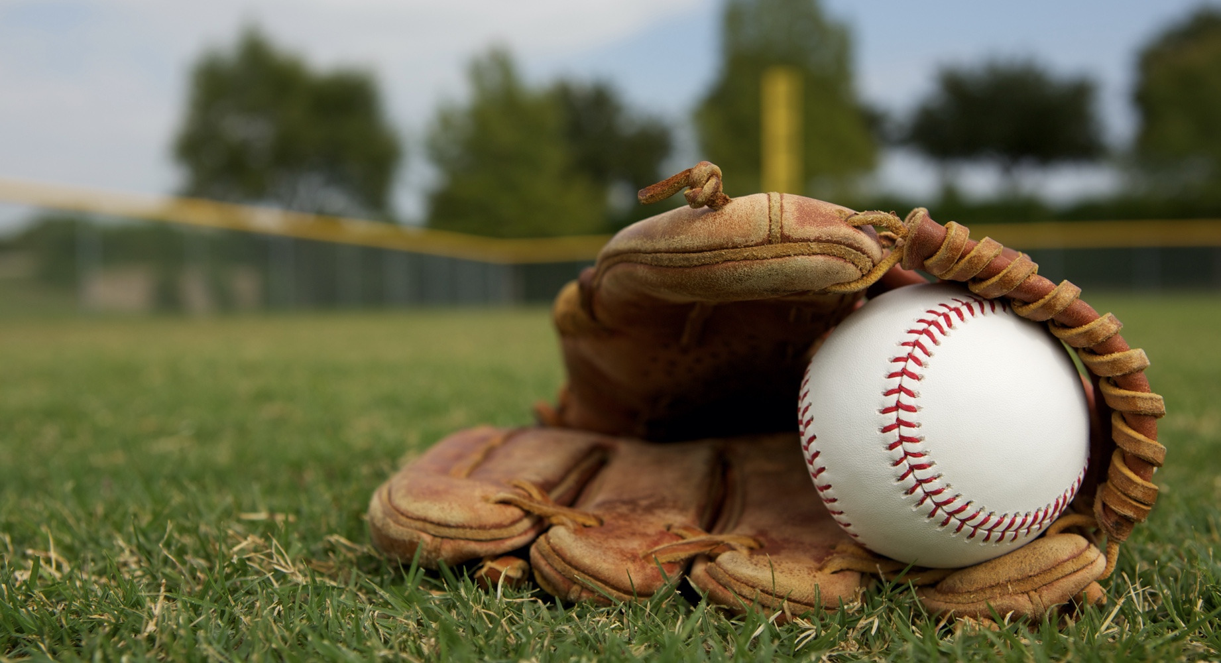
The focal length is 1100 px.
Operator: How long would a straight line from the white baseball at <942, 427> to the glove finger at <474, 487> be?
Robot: 0.13 m.
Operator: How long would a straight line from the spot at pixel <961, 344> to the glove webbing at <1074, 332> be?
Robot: 0.03 m.
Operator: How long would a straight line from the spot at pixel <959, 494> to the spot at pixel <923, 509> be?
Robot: 0.01 m.
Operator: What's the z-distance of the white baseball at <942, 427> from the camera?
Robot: 0.26 m.
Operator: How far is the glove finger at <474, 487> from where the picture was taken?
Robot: 0.31 m.
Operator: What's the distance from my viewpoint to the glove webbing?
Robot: 0.28 m.
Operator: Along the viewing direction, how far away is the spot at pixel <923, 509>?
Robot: 0.26 m.
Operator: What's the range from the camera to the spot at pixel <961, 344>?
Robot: 0.27 m.
